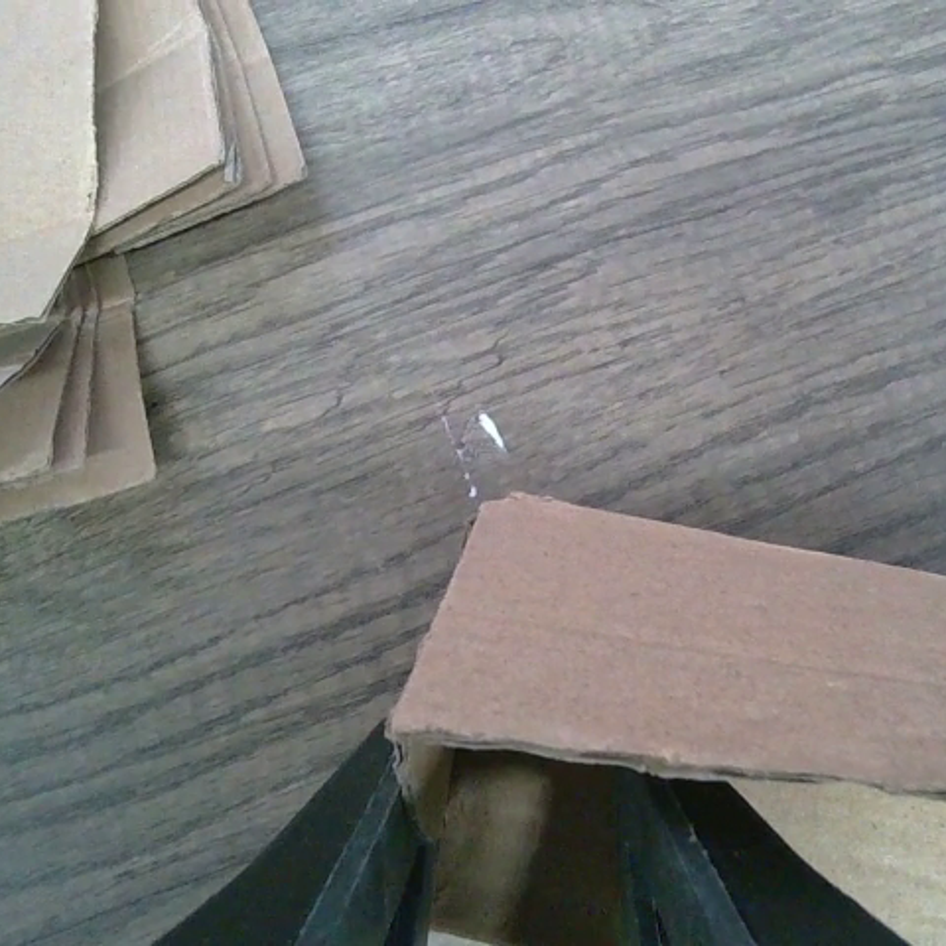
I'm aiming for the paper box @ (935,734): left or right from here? right
